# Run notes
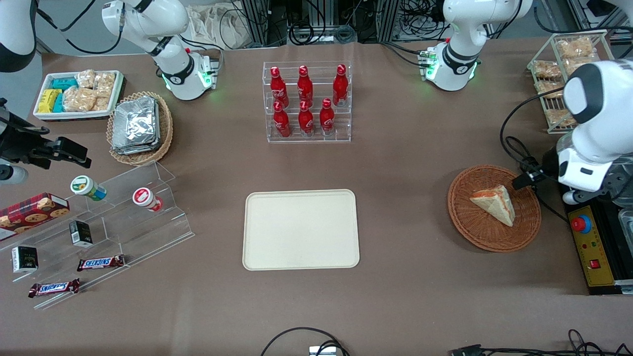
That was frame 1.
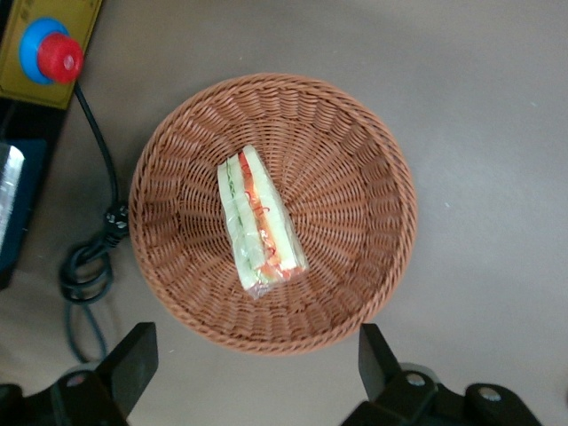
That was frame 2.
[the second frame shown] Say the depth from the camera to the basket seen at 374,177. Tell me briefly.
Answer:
0.365 meters or so.
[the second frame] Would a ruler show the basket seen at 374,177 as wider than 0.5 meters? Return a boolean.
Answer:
false
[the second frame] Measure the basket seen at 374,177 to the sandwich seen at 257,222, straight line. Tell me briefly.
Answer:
approx 0.142 meters
